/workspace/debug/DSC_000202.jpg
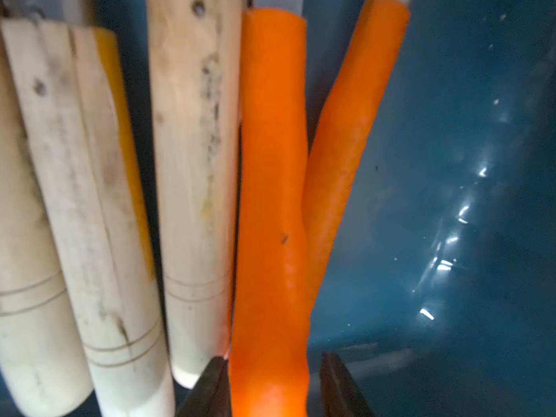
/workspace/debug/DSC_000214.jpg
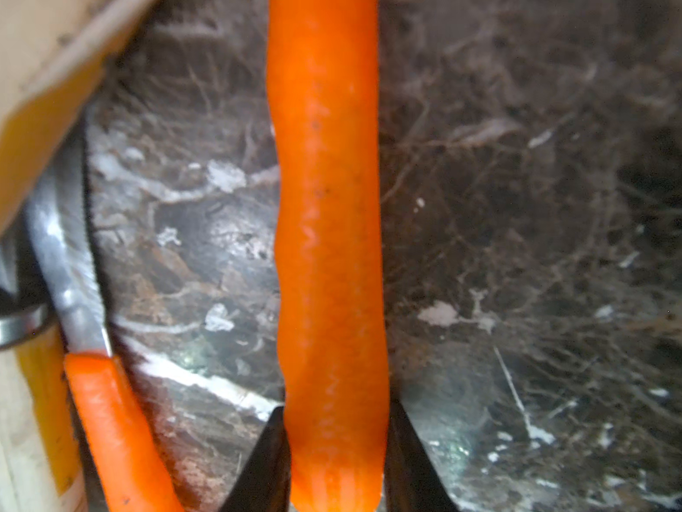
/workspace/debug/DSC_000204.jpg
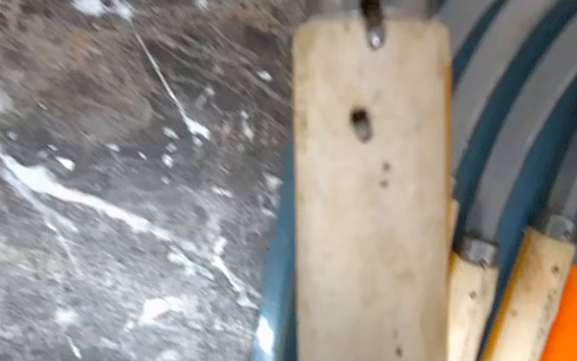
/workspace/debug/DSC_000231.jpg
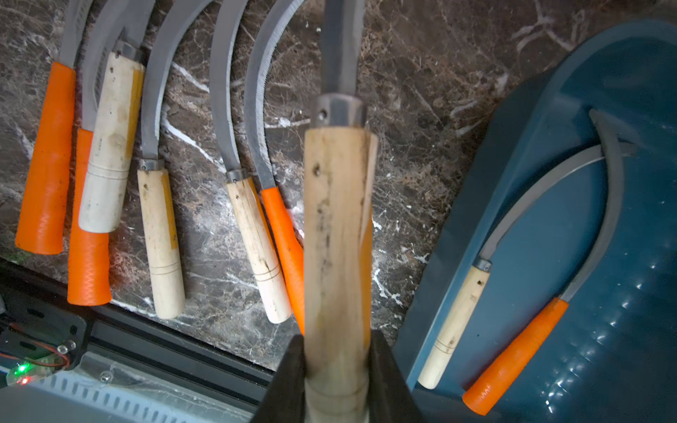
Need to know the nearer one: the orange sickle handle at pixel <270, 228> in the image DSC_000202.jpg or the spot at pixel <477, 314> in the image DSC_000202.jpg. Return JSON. {"result": "orange sickle handle at pixel <270, 228> in the image DSC_000202.jpg"}
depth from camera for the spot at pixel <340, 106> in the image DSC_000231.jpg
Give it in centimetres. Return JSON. {"result_cm": 6.5}
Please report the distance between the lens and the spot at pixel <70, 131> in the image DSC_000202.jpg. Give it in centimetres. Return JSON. {"result_cm": 6.0}
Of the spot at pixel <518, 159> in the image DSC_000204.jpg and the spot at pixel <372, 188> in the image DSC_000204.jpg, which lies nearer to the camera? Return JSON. {"result": "spot at pixel <372, 188> in the image DSC_000204.jpg"}
